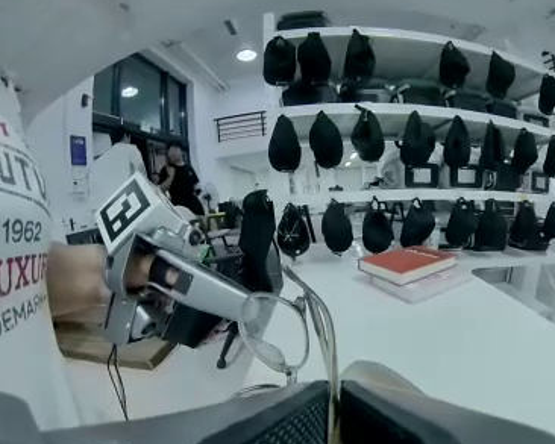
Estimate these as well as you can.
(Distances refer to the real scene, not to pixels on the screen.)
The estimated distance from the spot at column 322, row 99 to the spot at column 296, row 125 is 214 mm.
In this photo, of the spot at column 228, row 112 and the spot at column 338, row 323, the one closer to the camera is the spot at column 338, row 323.
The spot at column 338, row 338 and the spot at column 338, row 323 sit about 51 mm from each other.
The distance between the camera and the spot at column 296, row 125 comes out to 1145 mm.
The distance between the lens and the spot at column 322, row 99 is 1166 mm.
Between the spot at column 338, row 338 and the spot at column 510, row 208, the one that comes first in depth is the spot at column 338, row 338.
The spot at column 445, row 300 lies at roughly 418 mm from the camera.
